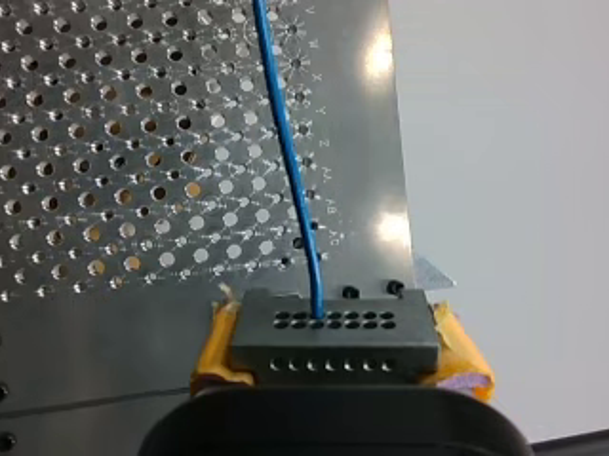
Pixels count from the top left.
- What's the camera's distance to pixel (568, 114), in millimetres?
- 412 millimetres
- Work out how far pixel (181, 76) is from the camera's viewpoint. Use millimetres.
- 342 millimetres
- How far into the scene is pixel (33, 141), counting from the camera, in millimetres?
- 333 millimetres
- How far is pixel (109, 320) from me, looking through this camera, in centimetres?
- 34.1 centimetres
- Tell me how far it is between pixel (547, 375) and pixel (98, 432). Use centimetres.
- 31.4 centimetres
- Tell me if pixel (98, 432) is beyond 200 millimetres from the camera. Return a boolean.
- true
